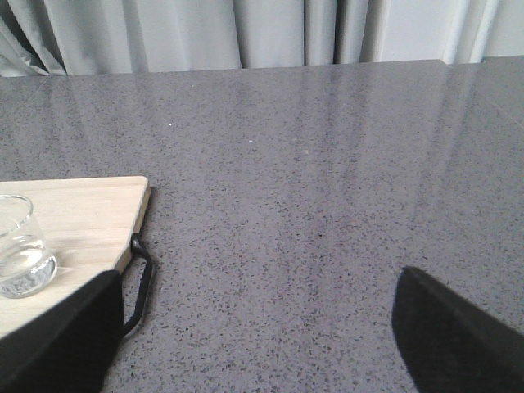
Say whether the dark metal handle seen at <139, 250> is less than 400 millimeters from the pincer tips. (Y/N) -> Y
